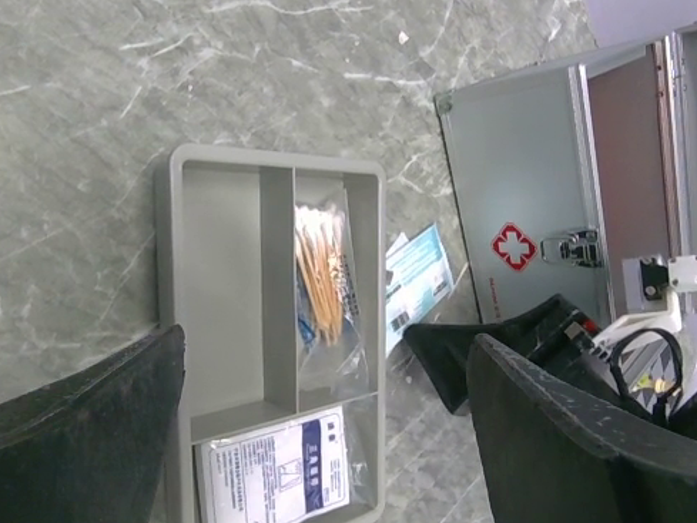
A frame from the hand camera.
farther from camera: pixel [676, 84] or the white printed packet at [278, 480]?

The more distant is pixel [676, 84].

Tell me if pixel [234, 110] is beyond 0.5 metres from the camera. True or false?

false

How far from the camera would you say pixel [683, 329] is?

Somewhere near 87.8 centimetres.

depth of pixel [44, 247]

Looks like 25.8 centimetres.

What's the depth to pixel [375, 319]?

It's about 36.3 centimetres away.

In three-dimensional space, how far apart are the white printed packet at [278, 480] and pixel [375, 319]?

Just about 11.5 centimetres.

